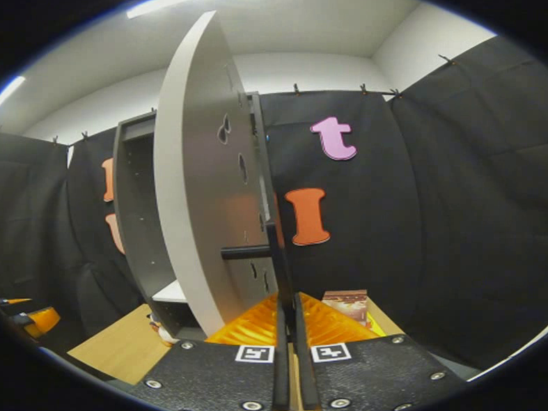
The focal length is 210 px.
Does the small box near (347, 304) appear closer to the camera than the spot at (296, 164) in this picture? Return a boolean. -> true
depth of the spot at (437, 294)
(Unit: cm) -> I'd estimate 77.4 centimeters.
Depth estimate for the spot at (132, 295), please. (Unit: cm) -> Approximately 96.6 centimeters.
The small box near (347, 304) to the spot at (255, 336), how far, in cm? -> They're about 75.1 centimeters apart.
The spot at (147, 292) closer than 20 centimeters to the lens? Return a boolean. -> false
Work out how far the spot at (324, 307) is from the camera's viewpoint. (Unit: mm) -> 115 millimeters from the camera.
